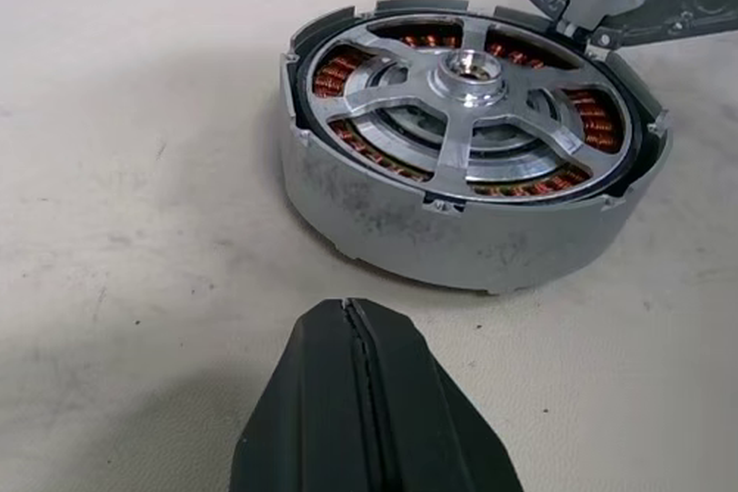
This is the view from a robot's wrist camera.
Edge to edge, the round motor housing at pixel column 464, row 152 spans 8.4 cm.
